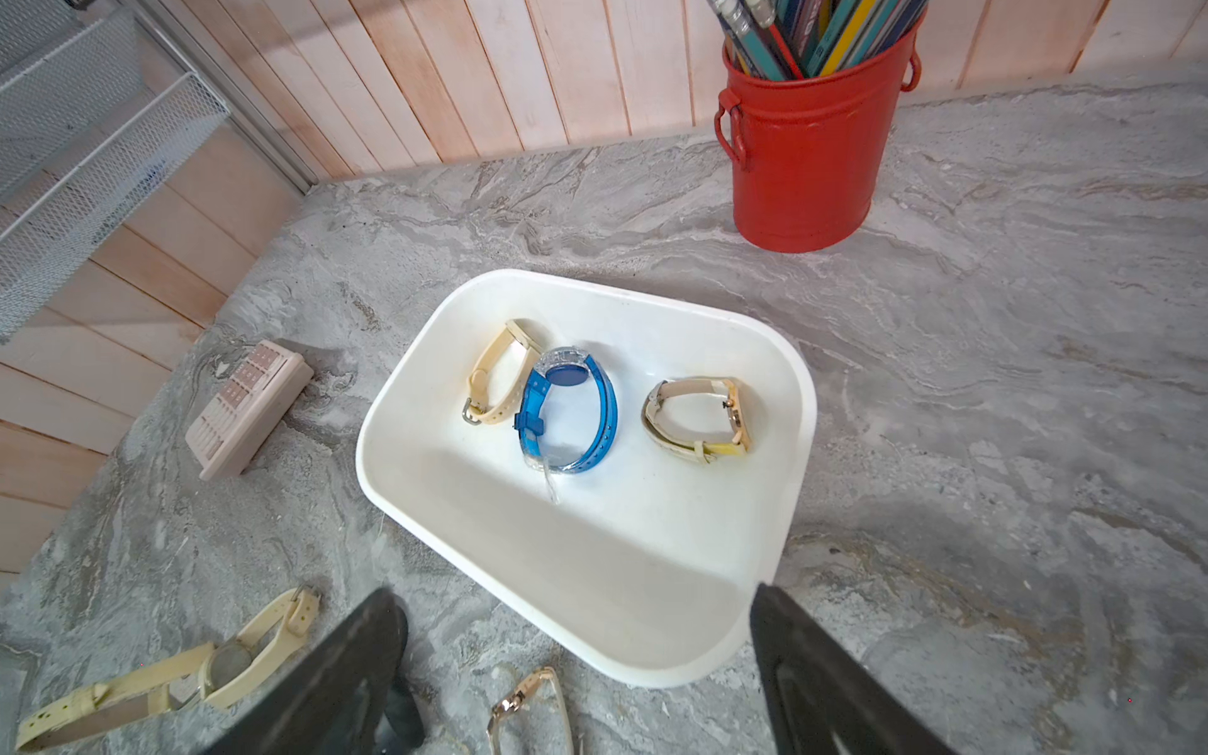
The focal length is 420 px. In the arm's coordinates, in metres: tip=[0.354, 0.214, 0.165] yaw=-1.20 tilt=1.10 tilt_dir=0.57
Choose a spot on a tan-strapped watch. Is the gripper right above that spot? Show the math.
Tan-strapped watch: at (702, 452)
Spot straight below the gripper: (687, 652)
Gap right in the picture ≈ 0.023 m
Gap up in the picture ≈ 0.089 m
Picture right, in the arm's axes = (cos(yaw), sin(yaw)) = (cos(-1.20), sin(-1.20)) = (0.362, -0.932)
Picture up, in the arm's axes = (-sin(yaw), cos(yaw)) = (0.932, 0.362)
Move = gap right · picture right + gap up · picture up = 0.023 · (0.362, -0.932) + 0.089 · (0.932, 0.362) = (0.091, 0.011) m
Target = tip + move = (0.354, 0.214) + (0.091, 0.011) = (0.445, 0.225) m
Length of the move = √(0.091² + 0.011²) = 0.092 m
Lined up (within 0.02 m)? 0.092 ≥ 0.02, so no
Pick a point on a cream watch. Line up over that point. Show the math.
Cream watch: at (102, 706)
Spot straight below the gripper: (687, 652)
Gap right in the picture ≈ -0.360 m
Gap up in the picture ≈ -0.029 m
Picture right, in the arm's axes = (cos(yaw), sin(yaw)) = (cos(-1.20), sin(-1.20)) = (0.362, -0.932)
Picture up, in the arm's axes = (-sin(yaw), cos(yaw)) = (0.932, 0.362)
Move = gap right · picture right + gap up · picture up = -0.360 · (0.362, -0.932) + (-0.029) · (0.932, 0.362) = (-0.157, 0.325) m
Target = tip + move = (0.354, 0.214) + (-0.157, 0.325) = (0.197, 0.539) m
Length of the move = √((-0.157)² + 0.325²) = 0.361 m
Lined up before the move (within 0.02 m)? 0.361 ≥ 0.02, so no
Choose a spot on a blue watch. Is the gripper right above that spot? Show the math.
Blue watch: at (564, 365)
Spot straight below the gripper: (687, 652)
Gap right in the picture ≈ -0.057 m
Gap up in the picture ≈ 0.152 m
Picture right, in the arm's axes = (cos(yaw), sin(yaw)) = (cos(-1.20), sin(-1.20)) = (0.362, -0.932)
Picture up, in the arm's axes = (-sin(yaw), cos(yaw)) = (0.932, 0.362)
Move = gap right · picture right + gap up · picture up = -0.057 · (0.362, -0.932) + 0.152 · (0.932, 0.362) = (0.121, 0.108) m
Target = tip + move = (0.354, 0.214) + (0.121, 0.108) = (0.475, 0.322) m
Length of the move = √(0.121² + 0.108²) = 0.162 m
Lined up (within 0.02 m)? 0.162 ≥ 0.02, so no
